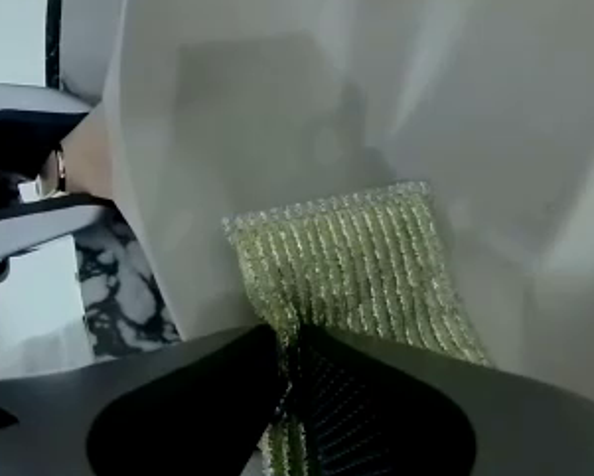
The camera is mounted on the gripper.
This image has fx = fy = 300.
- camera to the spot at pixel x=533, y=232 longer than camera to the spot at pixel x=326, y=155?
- no
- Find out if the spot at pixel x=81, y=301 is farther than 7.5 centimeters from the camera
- yes
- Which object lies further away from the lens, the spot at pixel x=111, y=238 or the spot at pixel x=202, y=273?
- the spot at pixel x=111, y=238
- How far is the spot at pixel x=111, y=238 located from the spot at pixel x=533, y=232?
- roughly 22.8 centimeters
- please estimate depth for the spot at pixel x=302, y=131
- roughly 14.3 centimeters
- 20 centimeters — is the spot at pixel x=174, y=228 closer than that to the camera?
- yes
